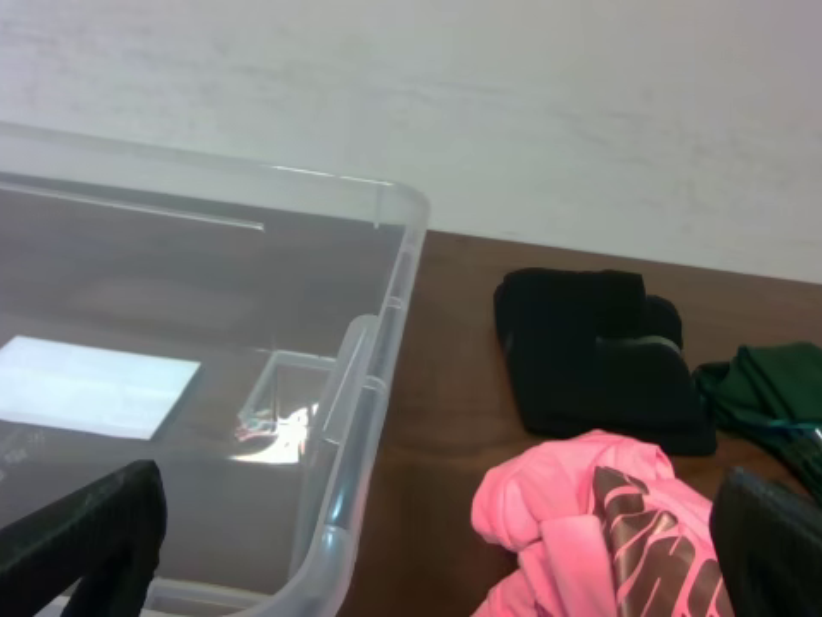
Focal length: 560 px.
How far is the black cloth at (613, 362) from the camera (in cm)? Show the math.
Physical size ≈ 12.4 cm
Endpoints: (506, 359), (684, 364)
Size in the image = √((684 - 506)² + (364 - 359)²) = 178 px
Depth = focal length × physical size / size in the image = 560 × 12.4 / 178 = 39.0 cm
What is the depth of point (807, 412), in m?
0.346
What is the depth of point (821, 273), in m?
0.628
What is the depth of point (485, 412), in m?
0.371
